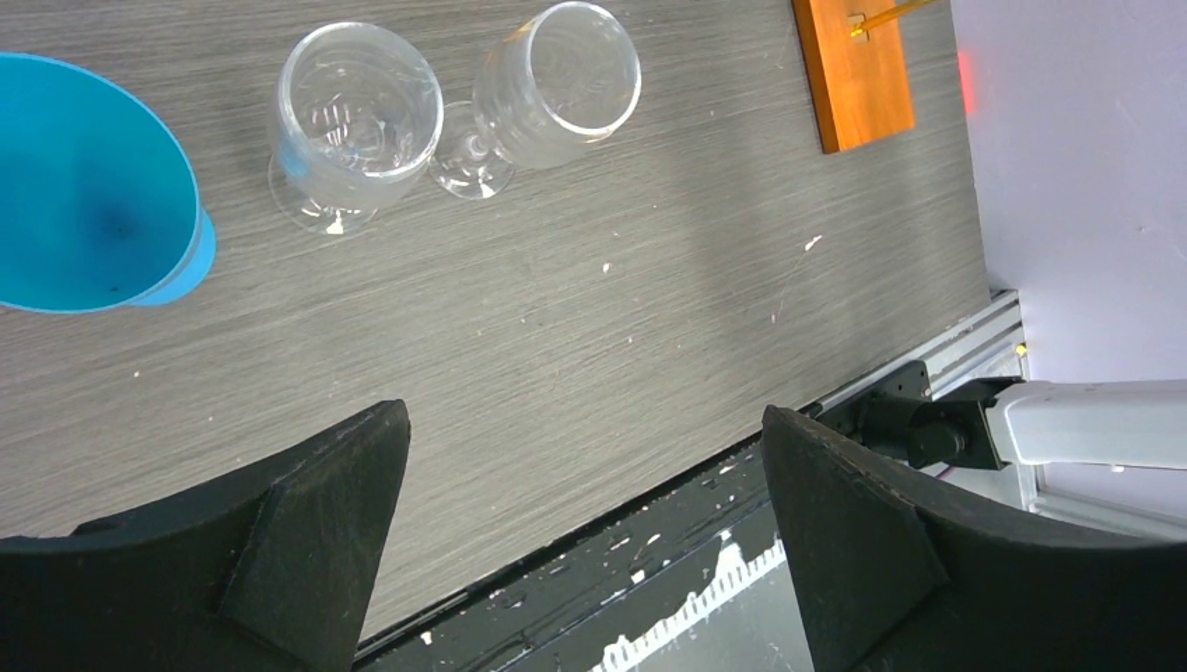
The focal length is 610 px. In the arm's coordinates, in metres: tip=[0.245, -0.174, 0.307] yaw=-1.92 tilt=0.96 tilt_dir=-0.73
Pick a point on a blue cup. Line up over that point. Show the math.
Blue cup: at (105, 220)
Where the gripper would land: (382, 359)
Offset right in the image ≈ -0.138 m
Offset up in the image ≈ 0.073 m
Image right, in the arm's axes = (cos(yaw), sin(yaw)) = (cos(-1.92), sin(-1.92)) = (-0.342, -0.940)
Image up, in the arm's axes = (-sin(yaw), cos(yaw)) = (0.940, -0.342)
Move = offset right · image right + offset up · image up = -0.138 · (-0.342, -0.940) + 0.073 · (0.940, -0.342) = (0.116, 0.105) m
Goal = tip + move = (0.245, -0.174) + (0.116, 0.105) = (0.361, -0.069) m
Distance to move = √(0.116² + 0.105²) = 0.156 m
Lined up before moving (within 0.02 m)? 0.156 ≥ 0.02, so no
